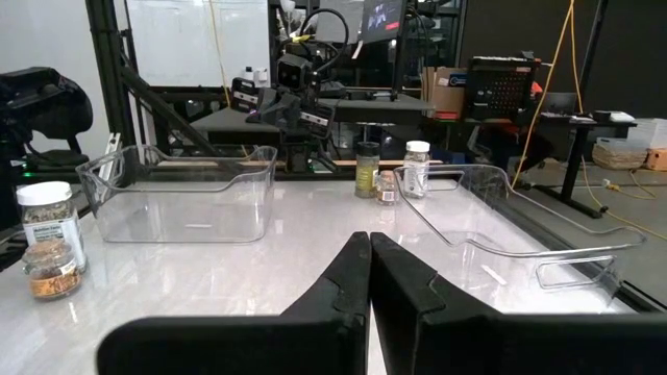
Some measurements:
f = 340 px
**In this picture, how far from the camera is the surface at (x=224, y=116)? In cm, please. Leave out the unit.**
122.0

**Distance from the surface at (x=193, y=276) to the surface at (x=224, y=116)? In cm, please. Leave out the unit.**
92.6

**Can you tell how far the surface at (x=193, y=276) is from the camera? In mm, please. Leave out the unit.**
405

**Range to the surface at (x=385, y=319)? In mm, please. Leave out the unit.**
82

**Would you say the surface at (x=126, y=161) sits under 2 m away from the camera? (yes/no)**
yes

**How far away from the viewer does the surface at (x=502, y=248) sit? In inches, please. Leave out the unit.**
19.5

